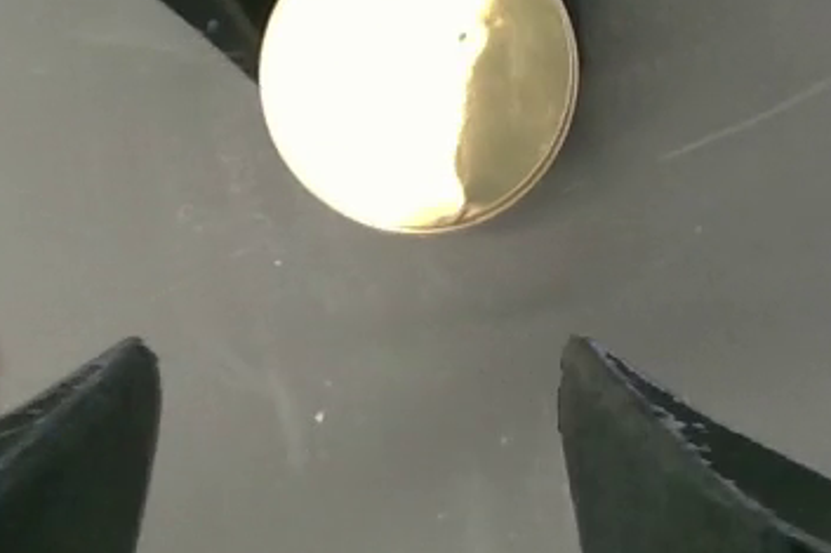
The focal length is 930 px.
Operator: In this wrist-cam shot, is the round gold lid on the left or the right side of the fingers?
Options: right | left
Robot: right
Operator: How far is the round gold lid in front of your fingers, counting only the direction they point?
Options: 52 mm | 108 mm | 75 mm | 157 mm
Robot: 108 mm
